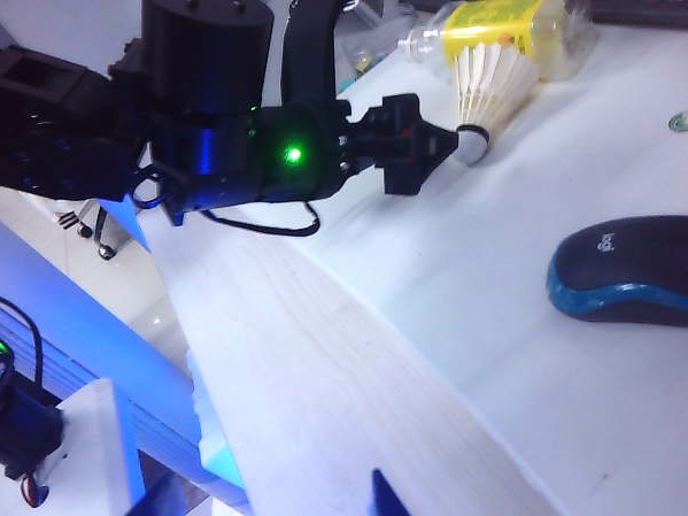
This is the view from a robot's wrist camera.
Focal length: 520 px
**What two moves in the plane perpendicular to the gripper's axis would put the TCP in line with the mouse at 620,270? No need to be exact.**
15 cm to the right, 5 cm down

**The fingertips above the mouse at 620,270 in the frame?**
no

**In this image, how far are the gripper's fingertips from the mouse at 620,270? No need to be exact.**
22 cm

